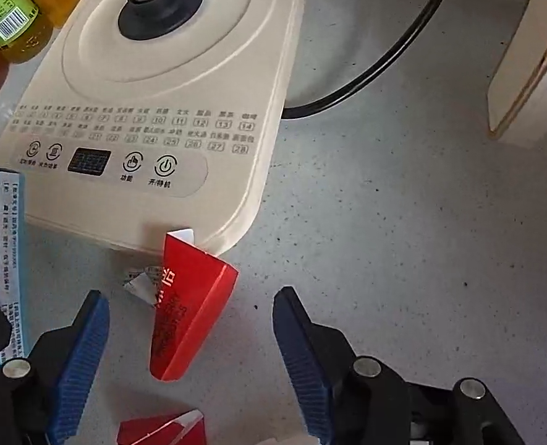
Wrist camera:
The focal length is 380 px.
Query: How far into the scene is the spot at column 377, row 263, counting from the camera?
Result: 16.0cm
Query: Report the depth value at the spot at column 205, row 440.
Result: 14.4cm
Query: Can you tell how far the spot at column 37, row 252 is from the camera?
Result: 18.9cm
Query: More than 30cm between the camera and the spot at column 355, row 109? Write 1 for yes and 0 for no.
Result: 0
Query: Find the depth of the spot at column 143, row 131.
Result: 16.9cm
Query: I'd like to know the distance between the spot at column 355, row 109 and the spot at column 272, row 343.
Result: 11.9cm
